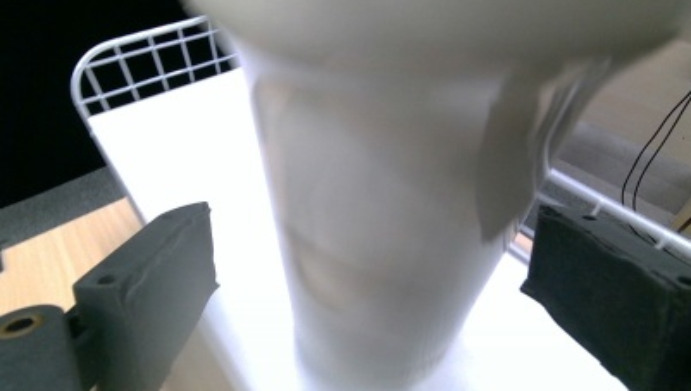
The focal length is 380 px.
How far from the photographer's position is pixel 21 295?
406 mm

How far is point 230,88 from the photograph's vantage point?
12.95 inches

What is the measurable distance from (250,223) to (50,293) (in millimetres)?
348

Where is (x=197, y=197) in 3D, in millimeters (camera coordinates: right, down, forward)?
(-94, 1, 235)

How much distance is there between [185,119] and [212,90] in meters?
0.05

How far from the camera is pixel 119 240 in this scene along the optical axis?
46.5cm

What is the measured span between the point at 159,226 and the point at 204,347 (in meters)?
0.34

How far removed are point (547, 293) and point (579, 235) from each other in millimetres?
18

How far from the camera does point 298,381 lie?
0.16 m

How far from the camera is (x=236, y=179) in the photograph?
24.6cm

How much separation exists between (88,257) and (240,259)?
355mm

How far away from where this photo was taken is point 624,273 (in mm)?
70

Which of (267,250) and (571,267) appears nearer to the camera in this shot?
(571,267)

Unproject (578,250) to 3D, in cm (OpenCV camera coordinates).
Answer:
(4.9, 1.2, 7.9)

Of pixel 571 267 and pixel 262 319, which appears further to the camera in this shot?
pixel 262 319

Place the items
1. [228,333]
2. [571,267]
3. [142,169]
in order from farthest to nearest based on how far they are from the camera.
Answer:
1. [142,169]
2. [228,333]
3. [571,267]

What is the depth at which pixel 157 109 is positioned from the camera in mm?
305

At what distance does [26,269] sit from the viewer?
430mm

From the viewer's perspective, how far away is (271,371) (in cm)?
15.9

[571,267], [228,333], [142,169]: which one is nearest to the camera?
[571,267]

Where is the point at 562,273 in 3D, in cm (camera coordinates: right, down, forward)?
(4.8, 1.7, 8.4)

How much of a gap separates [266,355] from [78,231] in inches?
17.26
